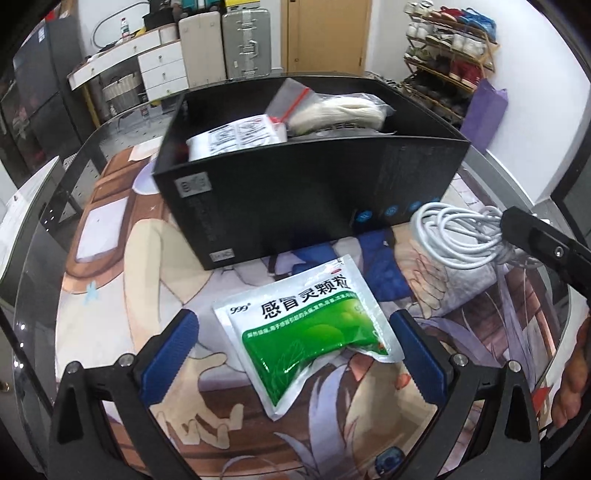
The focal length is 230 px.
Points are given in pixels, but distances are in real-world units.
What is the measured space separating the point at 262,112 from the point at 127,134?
5.927ft

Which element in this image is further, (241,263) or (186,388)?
(241,263)

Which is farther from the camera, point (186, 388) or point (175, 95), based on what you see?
point (175, 95)

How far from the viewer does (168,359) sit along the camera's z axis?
0.241 ft

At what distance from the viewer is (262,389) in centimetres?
9.2

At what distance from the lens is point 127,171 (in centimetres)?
19.8

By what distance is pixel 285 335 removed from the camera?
0.10 meters

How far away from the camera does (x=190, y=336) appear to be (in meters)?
0.10

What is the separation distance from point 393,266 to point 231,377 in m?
0.12

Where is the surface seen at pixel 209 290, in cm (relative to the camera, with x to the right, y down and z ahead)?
(-5.0, 2.6, 12.5)

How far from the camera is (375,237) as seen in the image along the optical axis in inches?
5.88

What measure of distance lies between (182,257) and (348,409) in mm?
134

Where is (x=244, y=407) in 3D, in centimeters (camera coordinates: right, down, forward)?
(-2.4, 8.0, 8.9)

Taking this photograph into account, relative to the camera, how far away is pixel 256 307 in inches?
4.43

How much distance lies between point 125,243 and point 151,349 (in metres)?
0.12

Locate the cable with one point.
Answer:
[458, 236]

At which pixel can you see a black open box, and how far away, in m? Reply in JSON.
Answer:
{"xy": [307, 207], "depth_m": 0.112}

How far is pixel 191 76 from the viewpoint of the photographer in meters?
1.24
